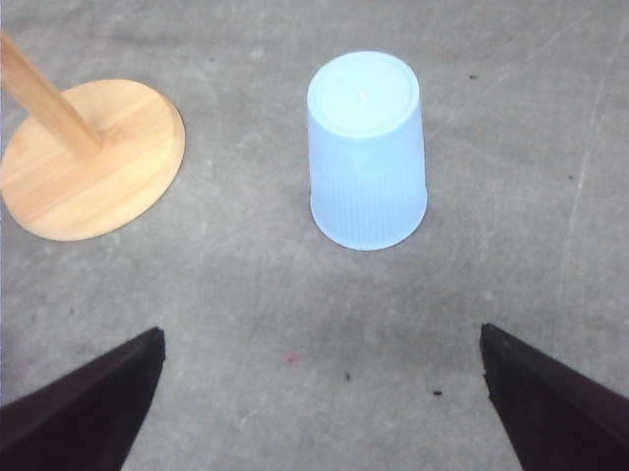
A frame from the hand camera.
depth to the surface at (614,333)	26.5cm
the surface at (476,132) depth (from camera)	33.7cm
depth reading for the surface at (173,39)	41.8cm
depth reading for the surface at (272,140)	35.5cm
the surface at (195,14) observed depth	43.0cm
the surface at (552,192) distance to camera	30.8cm
